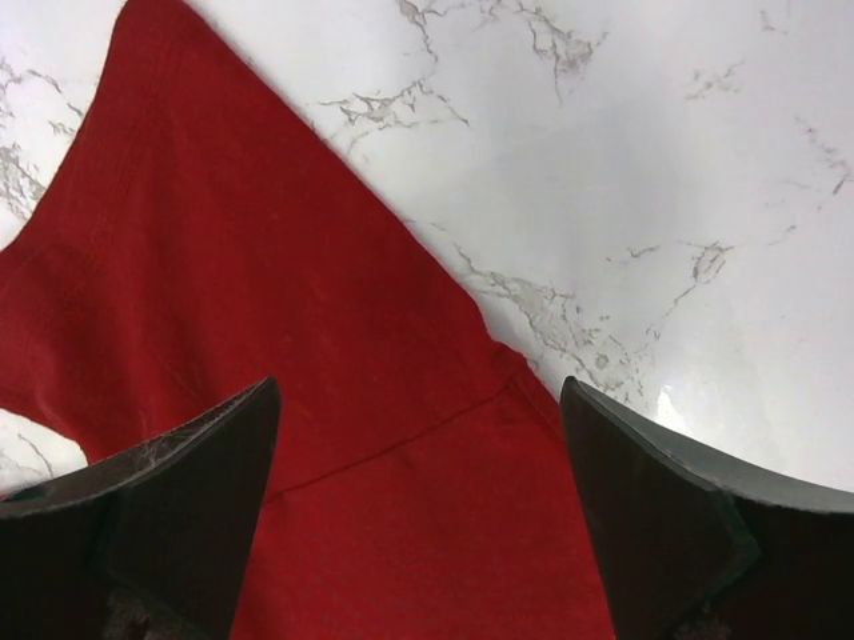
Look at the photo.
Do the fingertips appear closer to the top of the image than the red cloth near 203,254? No.
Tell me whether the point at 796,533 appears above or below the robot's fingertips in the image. The point at 796,533 appears below the robot's fingertips in the image.
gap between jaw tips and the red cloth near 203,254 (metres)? 0.10 metres in a straight line.
